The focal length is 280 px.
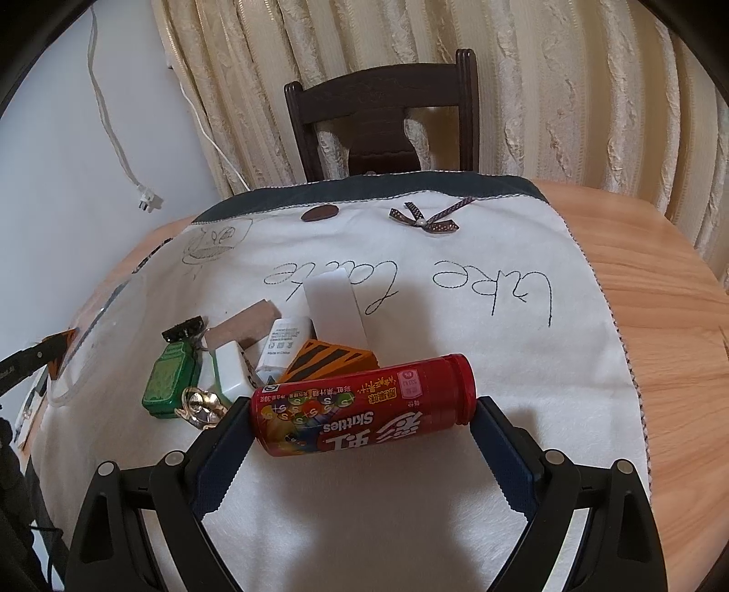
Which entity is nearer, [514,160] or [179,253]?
[179,253]

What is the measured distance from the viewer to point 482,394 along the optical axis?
0.137m

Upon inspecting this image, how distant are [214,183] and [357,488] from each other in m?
1.009

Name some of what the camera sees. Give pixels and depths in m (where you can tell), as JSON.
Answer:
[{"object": "white cloth", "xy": [455, 319], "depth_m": 0.177}, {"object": "red candy tube", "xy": [364, 410], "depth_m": 0.098}, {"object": "curtain", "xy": [569, 91]}]

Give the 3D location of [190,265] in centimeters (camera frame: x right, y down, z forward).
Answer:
(-24.1, -7.6, 32.7)

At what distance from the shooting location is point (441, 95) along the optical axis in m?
0.345

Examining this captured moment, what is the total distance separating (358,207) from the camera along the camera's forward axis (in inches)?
12.59

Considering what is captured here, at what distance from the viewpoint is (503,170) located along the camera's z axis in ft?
1.439

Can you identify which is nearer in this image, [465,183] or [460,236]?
[460,236]

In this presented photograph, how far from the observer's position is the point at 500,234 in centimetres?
23.4

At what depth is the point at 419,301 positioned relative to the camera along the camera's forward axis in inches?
7.65

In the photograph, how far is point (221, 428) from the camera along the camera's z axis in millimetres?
83

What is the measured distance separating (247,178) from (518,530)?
2.980 feet

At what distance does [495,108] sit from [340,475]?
1.851 feet

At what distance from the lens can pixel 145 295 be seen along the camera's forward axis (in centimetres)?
30.5

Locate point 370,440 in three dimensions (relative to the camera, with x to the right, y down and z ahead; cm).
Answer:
(0.2, 4.6, 10.1)

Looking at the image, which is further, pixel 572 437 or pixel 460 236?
pixel 460 236

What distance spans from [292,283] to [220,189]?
731 millimetres
